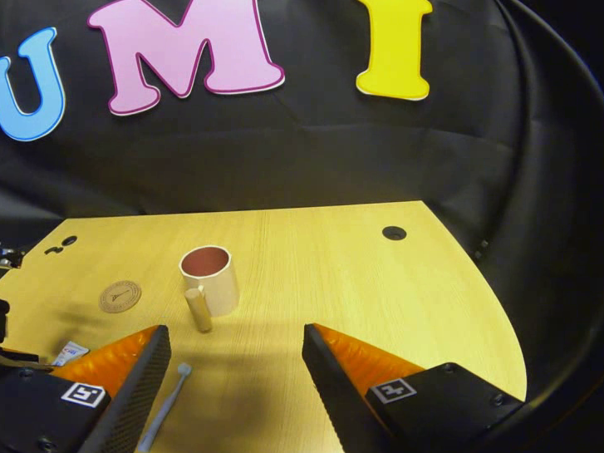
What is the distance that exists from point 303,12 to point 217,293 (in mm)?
554

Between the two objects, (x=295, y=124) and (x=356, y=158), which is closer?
(x=295, y=124)

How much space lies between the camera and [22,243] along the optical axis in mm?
539

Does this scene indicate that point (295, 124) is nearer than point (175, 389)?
No

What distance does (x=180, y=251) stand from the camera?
0.52m

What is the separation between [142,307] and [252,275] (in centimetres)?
20.4

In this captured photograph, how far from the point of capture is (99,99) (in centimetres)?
36.5

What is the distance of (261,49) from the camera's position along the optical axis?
377mm

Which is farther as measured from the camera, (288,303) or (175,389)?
(288,303)

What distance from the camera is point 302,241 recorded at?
54.4 centimetres

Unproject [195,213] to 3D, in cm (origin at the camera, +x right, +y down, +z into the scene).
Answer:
(-26.9, -3.7, 64.2)

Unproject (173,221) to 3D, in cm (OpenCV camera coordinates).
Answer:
(-32.3, -1.2, 61.9)

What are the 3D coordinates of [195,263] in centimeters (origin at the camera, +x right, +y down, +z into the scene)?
(-15.8, 6.5, 37.7)

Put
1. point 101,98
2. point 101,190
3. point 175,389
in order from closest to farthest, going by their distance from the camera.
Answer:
point 175,389 < point 101,98 < point 101,190

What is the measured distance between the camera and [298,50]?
389 mm

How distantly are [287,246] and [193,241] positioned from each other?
8.12 inches

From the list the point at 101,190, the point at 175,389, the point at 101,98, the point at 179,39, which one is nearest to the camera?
the point at 175,389

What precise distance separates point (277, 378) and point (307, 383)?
0.04m

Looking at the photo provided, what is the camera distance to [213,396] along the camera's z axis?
0.845ft

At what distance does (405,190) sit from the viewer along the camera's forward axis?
64.4 cm

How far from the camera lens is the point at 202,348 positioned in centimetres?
32.2

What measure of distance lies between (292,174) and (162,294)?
38.9cm

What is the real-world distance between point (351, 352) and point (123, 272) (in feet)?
1.68
